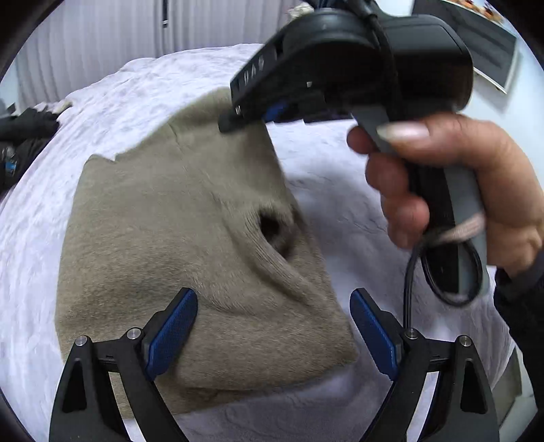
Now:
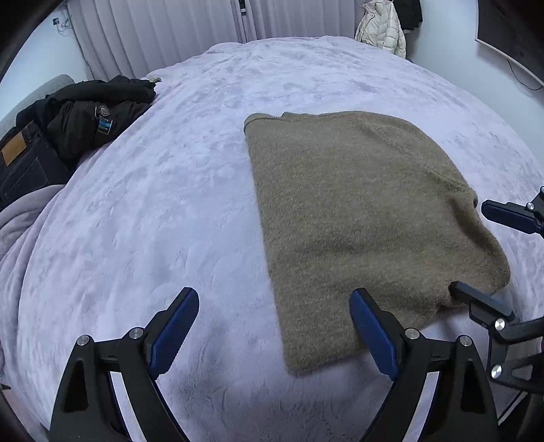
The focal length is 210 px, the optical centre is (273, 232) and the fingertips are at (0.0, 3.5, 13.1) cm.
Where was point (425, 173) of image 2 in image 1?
[206, 196]
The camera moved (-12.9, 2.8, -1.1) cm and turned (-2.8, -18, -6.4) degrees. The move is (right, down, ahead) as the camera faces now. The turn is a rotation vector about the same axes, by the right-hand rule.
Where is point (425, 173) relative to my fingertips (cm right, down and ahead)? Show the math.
In image 1: (206, 196)
Lens distortion: too large to triangulate
Estimated depth: about 15.0 cm
Right of the camera: about 13.9 cm
Down from the camera: about -5.4 cm
Offset = (right, down, depth) - fingertips = (13.9, -5.4, 15.0) - (0.0, 3.5, 13.1) = (13.9, -8.9, 1.9) cm
If I closed now, would that point be between the fingertips? no
